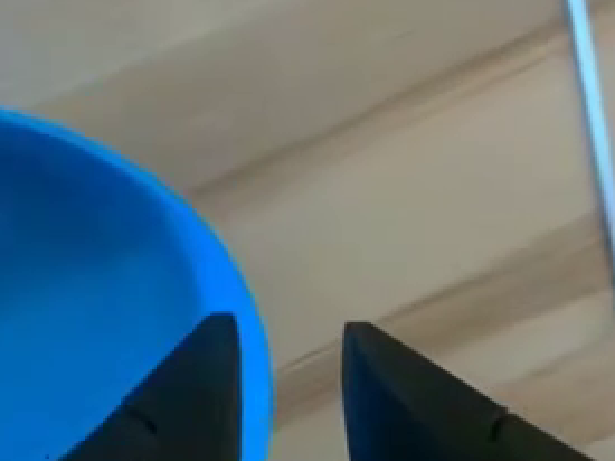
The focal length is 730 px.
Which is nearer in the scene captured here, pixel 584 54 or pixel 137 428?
pixel 137 428

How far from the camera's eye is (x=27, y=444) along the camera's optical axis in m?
0.16

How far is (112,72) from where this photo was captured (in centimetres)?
14.2

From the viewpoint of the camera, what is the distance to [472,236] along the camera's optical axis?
19.5 centimetres

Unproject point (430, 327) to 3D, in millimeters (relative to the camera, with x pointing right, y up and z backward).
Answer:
(33, -26, -201)

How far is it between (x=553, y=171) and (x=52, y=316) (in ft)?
0.43

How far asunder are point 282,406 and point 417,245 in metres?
0.06

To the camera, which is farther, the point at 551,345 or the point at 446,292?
the point at 551,345

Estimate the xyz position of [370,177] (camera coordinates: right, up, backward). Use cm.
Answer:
(1.4, 1.3, -17.6)

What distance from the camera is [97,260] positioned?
149 millimetres

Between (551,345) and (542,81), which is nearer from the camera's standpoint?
(542,81)

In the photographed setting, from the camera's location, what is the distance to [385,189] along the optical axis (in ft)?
0.59

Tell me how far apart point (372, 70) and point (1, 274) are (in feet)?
0.30

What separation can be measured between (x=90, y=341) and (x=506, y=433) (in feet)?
0.35

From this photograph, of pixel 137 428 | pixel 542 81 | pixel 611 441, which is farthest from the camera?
pixel 611 441

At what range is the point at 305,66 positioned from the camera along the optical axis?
15.8cm

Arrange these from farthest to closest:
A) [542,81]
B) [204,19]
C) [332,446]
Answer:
[332,446] → [542,81] → [204,19]

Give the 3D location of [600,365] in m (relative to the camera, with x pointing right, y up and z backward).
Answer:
(0.090, -0.042, -0.234)

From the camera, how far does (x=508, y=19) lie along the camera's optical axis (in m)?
0.17

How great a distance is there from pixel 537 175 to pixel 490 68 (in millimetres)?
35

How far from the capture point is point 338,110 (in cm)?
16.5

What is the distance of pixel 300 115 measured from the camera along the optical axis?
162 mm
